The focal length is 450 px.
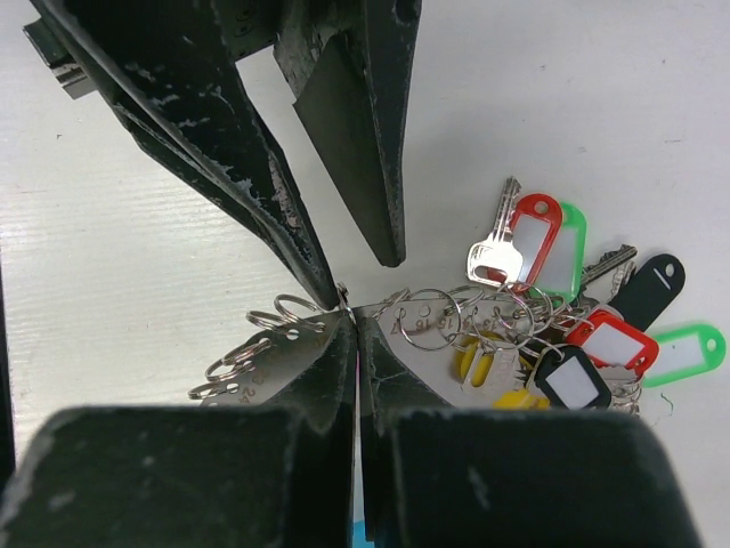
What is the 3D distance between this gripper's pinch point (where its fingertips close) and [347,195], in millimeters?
43

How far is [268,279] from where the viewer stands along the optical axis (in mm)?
207

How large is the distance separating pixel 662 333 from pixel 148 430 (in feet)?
0.758

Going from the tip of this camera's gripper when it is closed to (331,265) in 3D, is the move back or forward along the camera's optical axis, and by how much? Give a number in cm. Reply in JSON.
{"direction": "forward", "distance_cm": 5.8}

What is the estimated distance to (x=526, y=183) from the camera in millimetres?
207

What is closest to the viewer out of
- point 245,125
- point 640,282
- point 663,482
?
point 663,482

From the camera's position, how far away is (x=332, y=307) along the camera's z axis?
0.448ft

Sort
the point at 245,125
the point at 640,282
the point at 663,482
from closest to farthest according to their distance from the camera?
the point at 663,482 < the point at 245,125 < the point at 640,282

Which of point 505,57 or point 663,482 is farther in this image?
point 505,57

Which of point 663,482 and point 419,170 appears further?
point 419,170

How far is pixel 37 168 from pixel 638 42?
0.291 metres

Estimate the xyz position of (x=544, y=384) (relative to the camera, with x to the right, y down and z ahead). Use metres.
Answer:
(0.068, 0.041, 0.168)

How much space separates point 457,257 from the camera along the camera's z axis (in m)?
0.206

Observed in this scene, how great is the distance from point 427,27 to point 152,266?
0.172 metres

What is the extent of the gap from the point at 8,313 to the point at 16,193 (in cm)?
5.7

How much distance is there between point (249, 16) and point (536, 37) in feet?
0.507

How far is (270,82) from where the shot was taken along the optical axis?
0.687 ft

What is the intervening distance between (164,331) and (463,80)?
7.20 inches

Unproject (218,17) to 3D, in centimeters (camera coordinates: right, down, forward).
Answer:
(-2.3, -4.0, 6.9)

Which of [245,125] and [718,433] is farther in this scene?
[718,433]

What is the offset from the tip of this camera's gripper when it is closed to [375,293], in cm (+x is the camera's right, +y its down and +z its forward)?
(0.7, -0.8, 5.7)

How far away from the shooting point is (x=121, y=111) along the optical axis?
11.0cm

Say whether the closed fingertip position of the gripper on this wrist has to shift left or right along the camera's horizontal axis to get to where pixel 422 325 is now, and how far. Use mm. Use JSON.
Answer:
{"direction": "right", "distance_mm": 24}

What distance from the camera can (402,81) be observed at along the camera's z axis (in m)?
0.100

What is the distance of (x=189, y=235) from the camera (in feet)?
0.682

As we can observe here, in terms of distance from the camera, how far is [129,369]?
0.676 ft

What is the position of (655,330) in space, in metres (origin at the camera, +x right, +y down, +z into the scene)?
(0.135, 0.026, 0.205)
